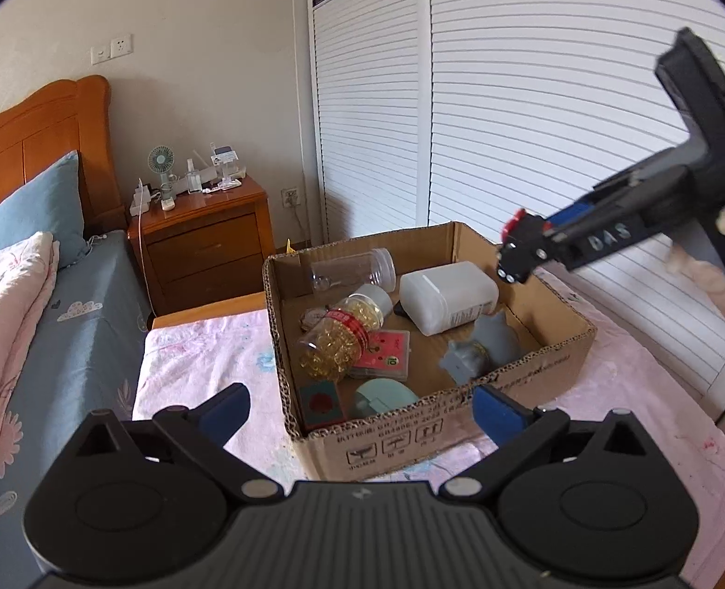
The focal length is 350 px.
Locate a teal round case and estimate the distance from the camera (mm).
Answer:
(384, 397), 251 mm

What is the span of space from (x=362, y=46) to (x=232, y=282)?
89.1 centimetres

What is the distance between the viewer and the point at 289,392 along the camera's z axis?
20.9cm

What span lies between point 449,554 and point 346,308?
0.245 metres

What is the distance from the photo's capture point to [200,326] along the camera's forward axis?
1.268 ft

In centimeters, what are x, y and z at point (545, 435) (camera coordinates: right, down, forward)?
(4.8, 3.6, 7.6)

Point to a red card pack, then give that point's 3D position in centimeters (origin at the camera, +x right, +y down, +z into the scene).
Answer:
[384, 355], at (1.9, 5.4, 30.0)

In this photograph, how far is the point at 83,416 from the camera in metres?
0.368

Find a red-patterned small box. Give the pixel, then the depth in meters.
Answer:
[321, 404], 0.219 meters

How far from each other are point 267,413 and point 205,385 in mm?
79

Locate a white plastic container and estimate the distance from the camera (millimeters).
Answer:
(449, 293), 314 millimeters

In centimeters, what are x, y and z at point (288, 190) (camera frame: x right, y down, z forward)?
(-33.0, -46.6, 147.7)

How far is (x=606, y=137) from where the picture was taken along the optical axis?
38.3 cm

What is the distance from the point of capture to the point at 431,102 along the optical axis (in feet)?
2.272

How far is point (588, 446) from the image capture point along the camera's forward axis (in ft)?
0.215

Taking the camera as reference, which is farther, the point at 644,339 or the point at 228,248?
the point at 228,248

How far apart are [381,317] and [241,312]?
7.99 inches

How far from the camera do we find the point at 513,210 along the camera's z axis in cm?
60.8

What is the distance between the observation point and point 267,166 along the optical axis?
1.373m

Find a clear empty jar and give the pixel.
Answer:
(356,272)

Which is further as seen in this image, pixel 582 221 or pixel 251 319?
pixel 251 319

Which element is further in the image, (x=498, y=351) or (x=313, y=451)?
(x=498, y=351)

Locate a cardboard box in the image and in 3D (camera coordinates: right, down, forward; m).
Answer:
[542, 369], at (0.134, 0.055, 0.229)
